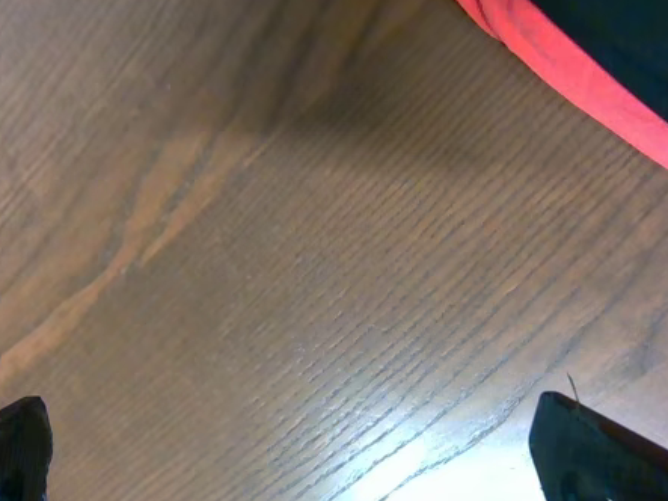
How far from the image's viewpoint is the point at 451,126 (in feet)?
0.728

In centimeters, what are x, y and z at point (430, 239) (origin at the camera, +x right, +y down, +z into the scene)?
(4.3, -0.5, 22.4)

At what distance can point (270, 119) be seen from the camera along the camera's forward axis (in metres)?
0.236

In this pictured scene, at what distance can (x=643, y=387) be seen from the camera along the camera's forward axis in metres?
0.212

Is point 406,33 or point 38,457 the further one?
point 406,33

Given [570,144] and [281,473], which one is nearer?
[570,144]

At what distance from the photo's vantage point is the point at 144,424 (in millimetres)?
252

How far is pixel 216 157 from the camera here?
0.242 m

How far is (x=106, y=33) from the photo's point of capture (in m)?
0.251

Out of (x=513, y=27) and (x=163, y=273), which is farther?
(x=163, y=273)

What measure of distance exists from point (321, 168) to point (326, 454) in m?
0.137

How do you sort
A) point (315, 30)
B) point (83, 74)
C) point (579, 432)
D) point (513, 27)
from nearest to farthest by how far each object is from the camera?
point (579, 432)
point (513, 27)
point (315, 30)
point (83, 74)

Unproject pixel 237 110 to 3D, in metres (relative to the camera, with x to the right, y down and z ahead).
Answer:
(-0.048, -0.069, 0.239)

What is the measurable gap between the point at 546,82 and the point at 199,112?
0.159 metres

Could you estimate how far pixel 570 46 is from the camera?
0.665 ft

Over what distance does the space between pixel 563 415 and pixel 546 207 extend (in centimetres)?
14.6

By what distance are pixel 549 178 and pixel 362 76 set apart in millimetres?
93

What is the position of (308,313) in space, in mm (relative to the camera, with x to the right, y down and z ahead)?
(-13, 30, 235)

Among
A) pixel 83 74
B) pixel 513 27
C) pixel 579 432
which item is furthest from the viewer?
pixel 83 74

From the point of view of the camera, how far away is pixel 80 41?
254 millimetres

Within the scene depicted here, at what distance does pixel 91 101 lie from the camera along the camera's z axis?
25.4 centimetres

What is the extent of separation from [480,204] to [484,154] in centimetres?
2.2

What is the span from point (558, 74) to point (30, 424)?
0.214m
